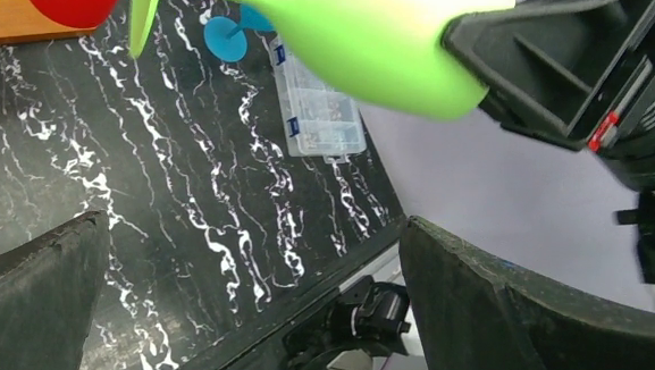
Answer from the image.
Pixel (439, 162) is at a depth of 87 cm.
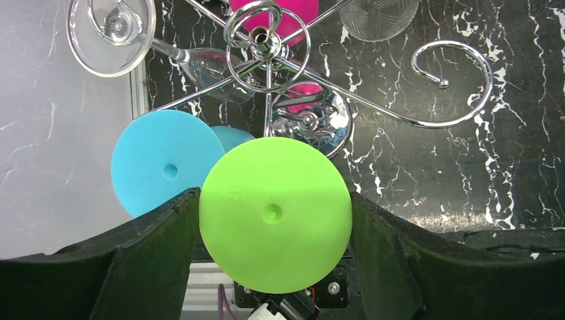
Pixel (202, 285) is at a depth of 54 cm.
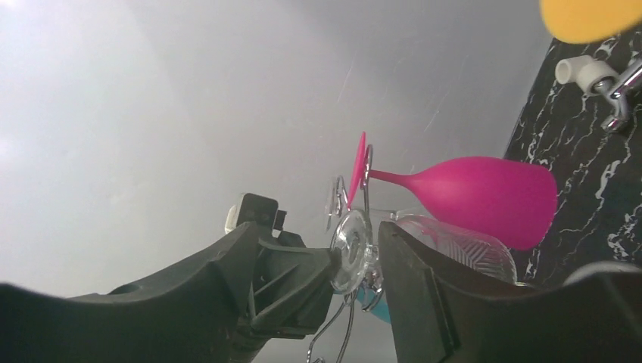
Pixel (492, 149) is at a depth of 66 cm.
